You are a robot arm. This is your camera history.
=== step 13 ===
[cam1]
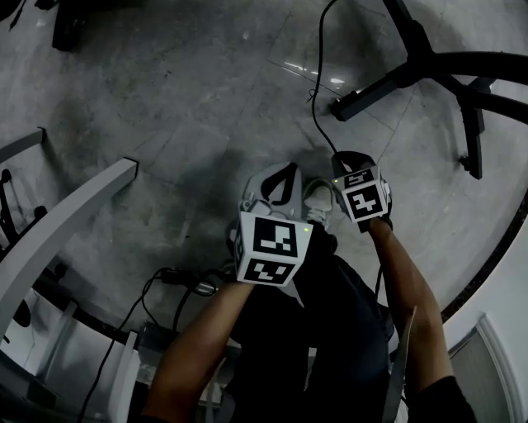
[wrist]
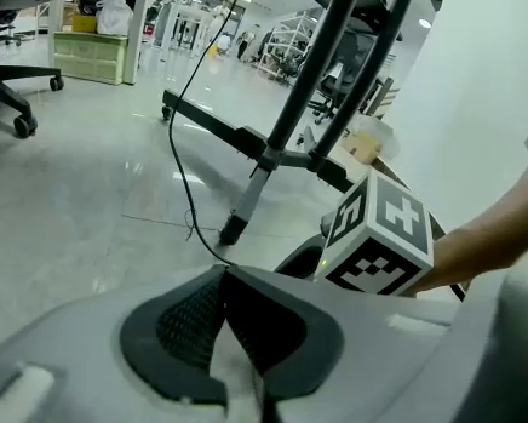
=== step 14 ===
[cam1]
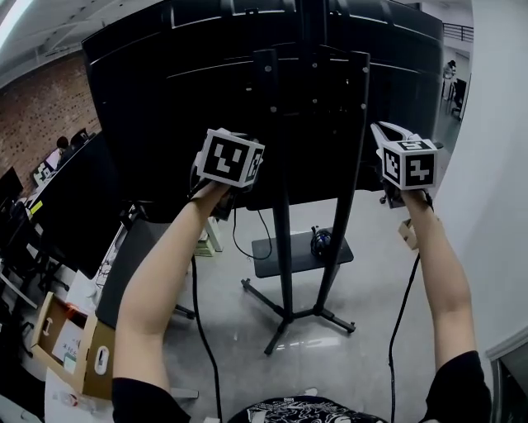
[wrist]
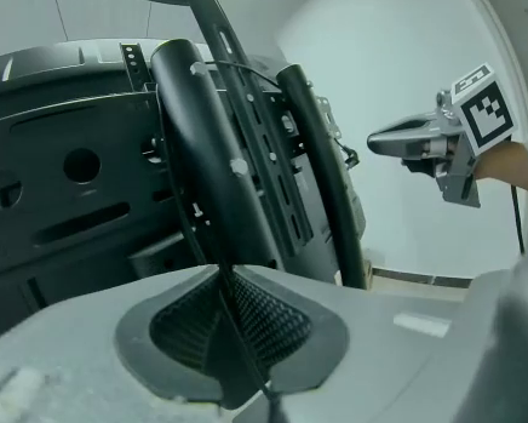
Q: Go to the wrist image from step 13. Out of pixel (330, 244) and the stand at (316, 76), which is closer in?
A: Pixel (330, 244) sits closer.
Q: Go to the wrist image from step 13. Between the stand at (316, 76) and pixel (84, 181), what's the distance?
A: 54.6 cm
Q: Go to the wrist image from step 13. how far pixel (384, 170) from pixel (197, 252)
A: Roughly 165.9 cm in a straight line.
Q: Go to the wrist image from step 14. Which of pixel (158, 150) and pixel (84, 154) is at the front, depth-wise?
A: Closer: pixel (84, 154)
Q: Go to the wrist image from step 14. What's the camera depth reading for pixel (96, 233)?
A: About 10.6 cm from the camera.
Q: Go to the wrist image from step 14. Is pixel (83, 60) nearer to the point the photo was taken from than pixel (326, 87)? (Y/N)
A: Y.
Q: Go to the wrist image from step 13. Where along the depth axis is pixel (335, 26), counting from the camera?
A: About 26.0 cm from the camera.
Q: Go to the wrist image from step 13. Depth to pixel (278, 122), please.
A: The depth is 41.5 cm.
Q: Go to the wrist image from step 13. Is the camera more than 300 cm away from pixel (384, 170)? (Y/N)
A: N.
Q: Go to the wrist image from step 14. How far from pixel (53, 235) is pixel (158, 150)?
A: Looks like 11.4 cm.
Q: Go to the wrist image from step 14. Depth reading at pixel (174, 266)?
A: 19.7 cm.
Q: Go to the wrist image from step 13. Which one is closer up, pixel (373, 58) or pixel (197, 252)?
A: It's pixel (197, 252).
